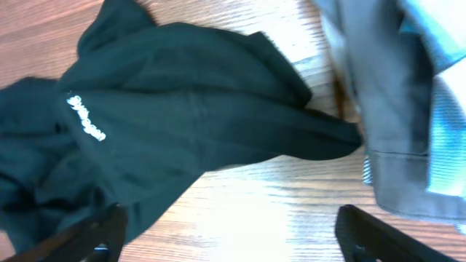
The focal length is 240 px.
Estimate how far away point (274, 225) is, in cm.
26.7
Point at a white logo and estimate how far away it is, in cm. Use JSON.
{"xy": [73, 101], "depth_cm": 23.9}
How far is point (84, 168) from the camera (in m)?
0.301
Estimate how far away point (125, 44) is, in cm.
24.0
